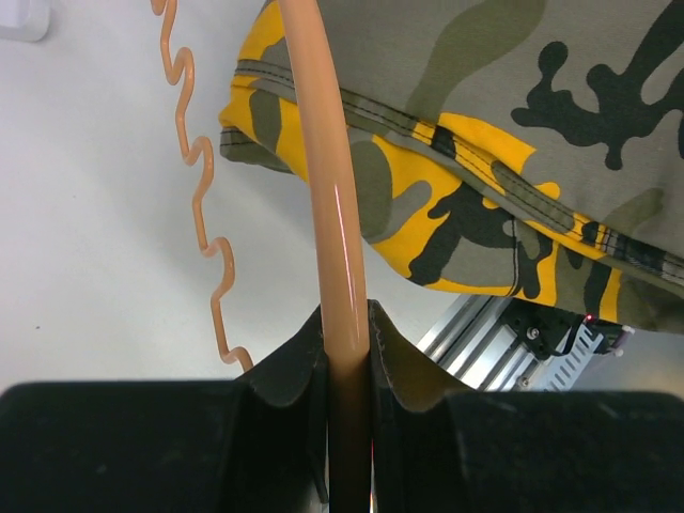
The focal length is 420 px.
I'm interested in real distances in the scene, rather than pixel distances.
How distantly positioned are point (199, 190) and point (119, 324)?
0.131 m

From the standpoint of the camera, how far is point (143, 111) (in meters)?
0.370

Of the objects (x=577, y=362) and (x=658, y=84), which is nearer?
(x=658, y=84)

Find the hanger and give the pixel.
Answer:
(326, 160)

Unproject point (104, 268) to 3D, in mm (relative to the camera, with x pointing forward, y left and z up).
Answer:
(347, 204, -10)

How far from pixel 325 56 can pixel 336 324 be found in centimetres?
6.3

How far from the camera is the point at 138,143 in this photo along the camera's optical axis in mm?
365

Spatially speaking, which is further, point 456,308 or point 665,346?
point 665,346

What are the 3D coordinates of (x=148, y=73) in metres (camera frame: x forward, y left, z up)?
(0.374, 0.180, 0.166)

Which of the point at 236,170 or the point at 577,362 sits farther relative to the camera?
the point at 577,362

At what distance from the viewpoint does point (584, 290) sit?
0.214m

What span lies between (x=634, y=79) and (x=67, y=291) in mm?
407

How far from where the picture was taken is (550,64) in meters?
0.199

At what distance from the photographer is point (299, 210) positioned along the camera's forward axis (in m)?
0.399

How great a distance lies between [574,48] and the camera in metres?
0.198

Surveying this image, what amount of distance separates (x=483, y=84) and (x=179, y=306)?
294 millimetres

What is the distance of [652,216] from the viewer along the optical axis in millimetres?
189

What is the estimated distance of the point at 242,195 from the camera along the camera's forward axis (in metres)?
0.385
